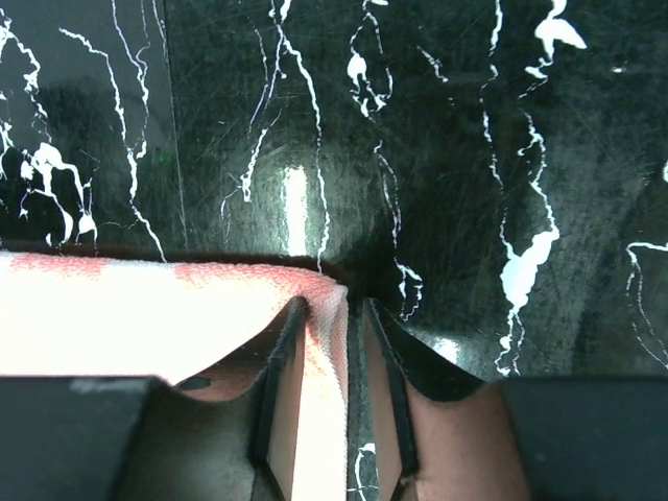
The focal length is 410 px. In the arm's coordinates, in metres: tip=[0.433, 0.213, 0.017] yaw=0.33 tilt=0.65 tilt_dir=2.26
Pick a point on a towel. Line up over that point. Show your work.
Towel: pixel (79, 315)
Where the gripper would land: (333, 308)
Error right in the image ≈ -0.110 m
Error up in the image ≈ -0.012 m
Image right, in the arm's axes = (cos(yaw), sin(yaw)) = (cos(0.33), sin(0.33)) = (0.946, 0.324)
Image up, in the arm's axes = (-sin(yaw), cos(yaw)) = (-0.324, 0.946)
Move = error right · image right + error up · image up = -0.110 · (0.946, 0.324) + (-0.012) · (-0.324, 0.946) = (-0.100, -0.047) m
New position = tip + move = (0.433, 0.213) + (-0.100, -0.047) = (0.333, 0.166) m
Distance to move = √((-0.100)² + (-0.047)²) = 0.110 m
Lined up before moving (within 0.02 m)? 0.110 ≥ 0.02, so no
